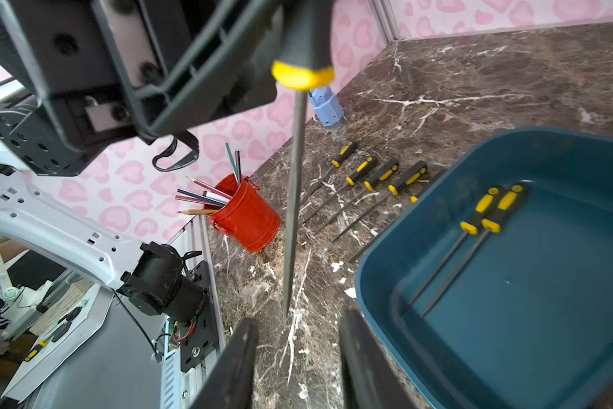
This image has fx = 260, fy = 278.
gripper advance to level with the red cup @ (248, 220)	324 mm.
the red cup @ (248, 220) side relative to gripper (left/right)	Left.
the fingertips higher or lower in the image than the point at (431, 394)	Higher.
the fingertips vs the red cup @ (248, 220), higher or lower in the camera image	Lower.
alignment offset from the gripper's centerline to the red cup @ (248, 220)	Left by 83 mm and down by 173 mm.
